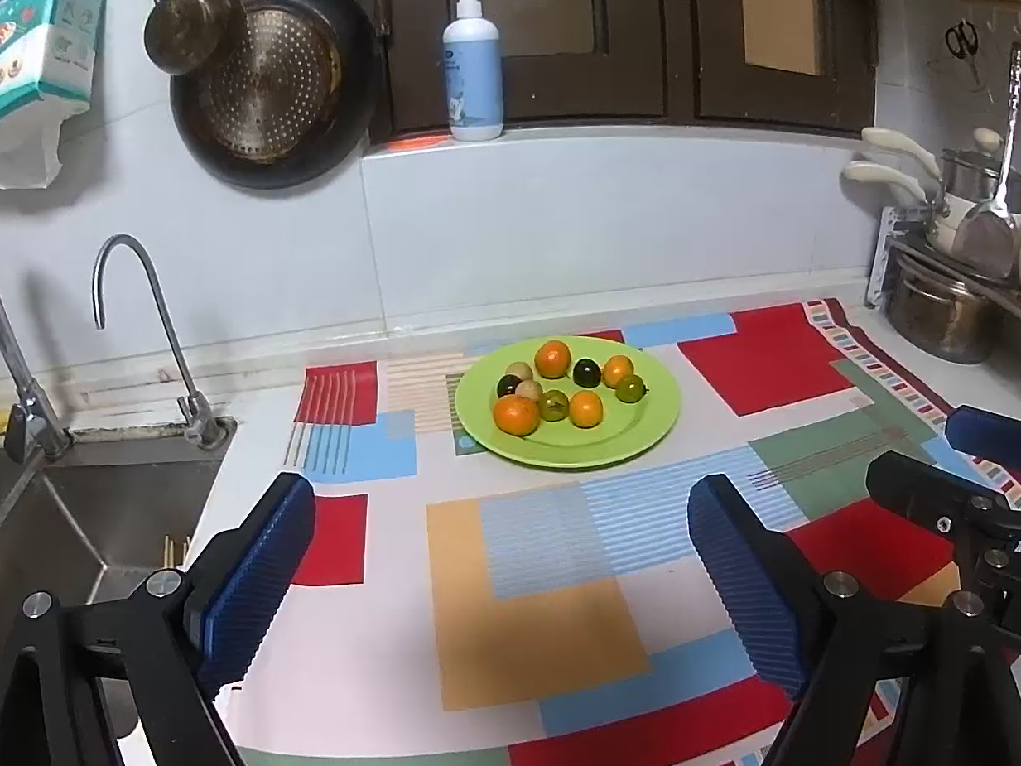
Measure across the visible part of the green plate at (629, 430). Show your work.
Actual span ≈ 21.6 cm
Edge pixels: (455, 402), (679, 402)
Apparent span = 679 − 455 = 224 px
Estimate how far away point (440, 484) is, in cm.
41.6
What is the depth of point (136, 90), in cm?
39.5
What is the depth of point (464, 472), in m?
0.427
